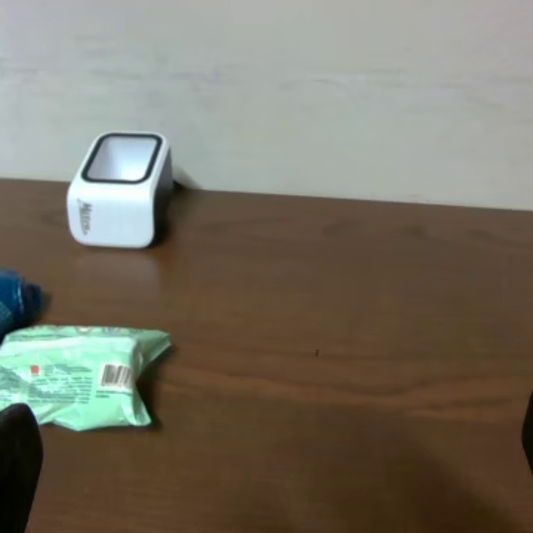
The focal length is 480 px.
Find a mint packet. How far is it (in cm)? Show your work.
Location: (62, 369)
Edge pixels: (55, 423), (58, 325)
Apparent size = √((58 − 55)² + (423 − 325)²) = 98 px
True size ≈ 6.6 cm
Distance from the camera = focal length × true size / apparent size = 480 × 6.6 / 98 = 32.3 cm
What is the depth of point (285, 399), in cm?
32.7
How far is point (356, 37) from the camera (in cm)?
53.1
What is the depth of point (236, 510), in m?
0.258
